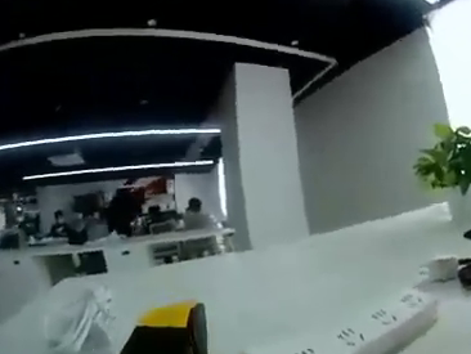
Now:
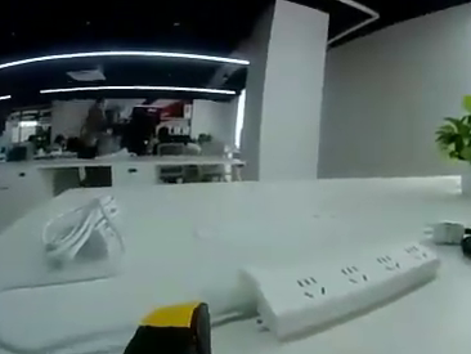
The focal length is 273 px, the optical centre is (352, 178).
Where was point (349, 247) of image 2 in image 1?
[346, 305]
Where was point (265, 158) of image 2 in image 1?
[254, 224]
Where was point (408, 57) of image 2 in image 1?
[373, 96]
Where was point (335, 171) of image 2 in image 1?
[325, 225]
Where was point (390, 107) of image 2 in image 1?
[366, 149]
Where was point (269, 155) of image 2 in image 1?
[257, 220]
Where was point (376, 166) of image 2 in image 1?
[364, 210]
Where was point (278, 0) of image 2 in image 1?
[237, 64]
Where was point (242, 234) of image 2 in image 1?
[239, 311]
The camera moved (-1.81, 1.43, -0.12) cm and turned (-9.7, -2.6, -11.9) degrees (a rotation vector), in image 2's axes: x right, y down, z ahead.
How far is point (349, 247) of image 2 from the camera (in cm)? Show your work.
In image 1: (346, 305)
Lens distortion: too large to triangulate
Estimated depth: about 38.4 cm
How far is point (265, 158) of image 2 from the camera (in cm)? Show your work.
In image 1: (254, 224)
Lens distortion: too large to triangulate
Estimated depth: about 270.1 cm
